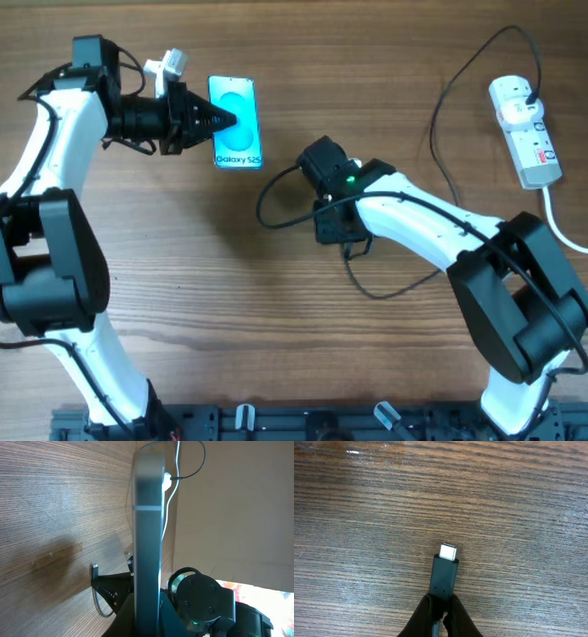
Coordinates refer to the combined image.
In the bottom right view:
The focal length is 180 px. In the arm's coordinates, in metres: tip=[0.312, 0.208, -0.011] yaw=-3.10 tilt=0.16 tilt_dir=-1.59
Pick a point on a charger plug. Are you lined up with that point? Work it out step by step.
Charger plug: at (445, 574)
Where the gripper would land: (440, 603)
Gap right in the image: about 0.003 m
Gap up in the image: about 0.019 m
Image right, in the arm's axes = (cos(yaw), sin(yaw)) = (cos(-3.10), sin(-3.10)) = (-0.999, -0.042)
Image up, in the arm's axes = (-sin(yaw), cos(yaw)) = (0.042, -0.999)
Move = gap right * image right + gap up * image up = 0.003 * (-0.999, -0.042) + 0.019 * (0.042, -0.999) = (-0.002, -0.019) m
Goal = tip + move = (0.312, 0.208) + (-0.002, -0.019) = (0.310, 0.189) m
Length of the move = sqrt((-0.002)^2 + (-0.019)^2) = 0.019 m
Lined up (within 0.02 m)? 0.019 < 0.02, so yes
